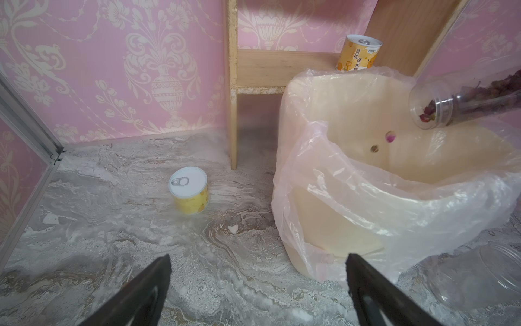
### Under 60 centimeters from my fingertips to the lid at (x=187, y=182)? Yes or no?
Yes

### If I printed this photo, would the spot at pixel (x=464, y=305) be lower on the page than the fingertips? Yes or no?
Yes

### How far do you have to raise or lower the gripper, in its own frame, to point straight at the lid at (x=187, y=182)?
Down 11.8 centimeters

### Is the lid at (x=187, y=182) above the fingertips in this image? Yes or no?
Yes

